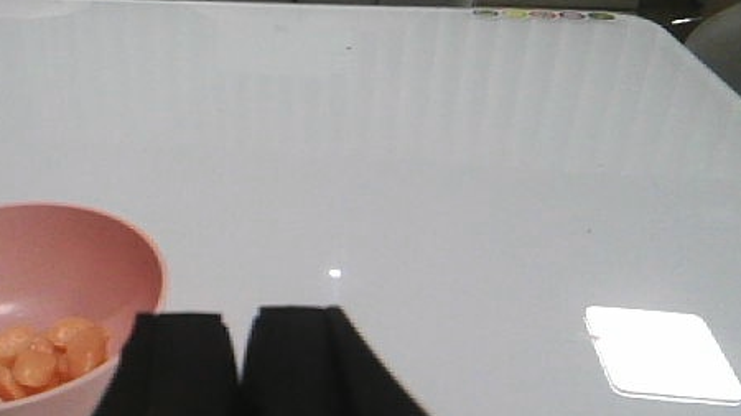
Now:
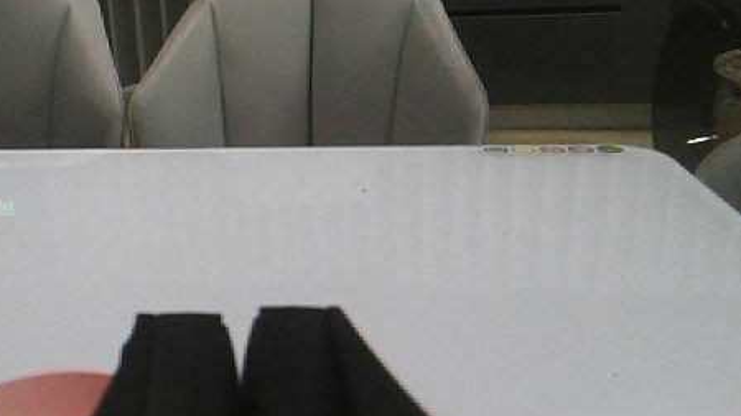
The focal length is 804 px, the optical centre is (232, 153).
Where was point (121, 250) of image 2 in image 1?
[96, 96]
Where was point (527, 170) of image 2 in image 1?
[516, 33]
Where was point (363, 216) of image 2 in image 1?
[345, 72]
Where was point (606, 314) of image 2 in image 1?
[584, 173]
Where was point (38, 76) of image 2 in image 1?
out of view
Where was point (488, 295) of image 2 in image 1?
[467, 151]
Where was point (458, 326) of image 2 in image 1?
[435, 180]
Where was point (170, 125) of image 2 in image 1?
out of view
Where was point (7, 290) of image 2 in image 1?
out of view
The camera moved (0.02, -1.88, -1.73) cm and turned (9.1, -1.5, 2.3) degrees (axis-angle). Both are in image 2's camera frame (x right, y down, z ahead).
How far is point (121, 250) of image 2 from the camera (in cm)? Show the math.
Match in image 1: (96, 96)
Lens distortion: small
With the camera's turn undone = (96, 96) rotated by (-9.1, 1.5, -2.3) degrees = (118, 229)
Shift in y = 229 - 250 = -21 px
Pixels from centre = 229 - 153 = 76 px
Depth = (focal length × move down - pixels from centre × move ahead) / shift = (804 × (-1.88) - 76 × (-1.73)) / (-21) = (-1511.52 - (-131.48)) / (-21) = -1380.04 / (-21) = 65.7 cm
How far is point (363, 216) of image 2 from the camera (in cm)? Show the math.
Match in image 1: (345, 72)
Lens distortion: small
With the camera's turn undone = (345, 72) rotated by (-9.1, 1.5, -2.3) degrees = (365, 195)
Shift in y = 195 - 216 = -21 px
Pixels from centre = 195 - 153 = 42 px
Depth = (focal length × move down - pixels from centre × move ahead) / shift = (804 × (-1.88) - 42 × (-1.73)) / (-21) = (-1511.52 - (-72.66)) / (-21) = -1438.86 / (-21) = 68.5 cm
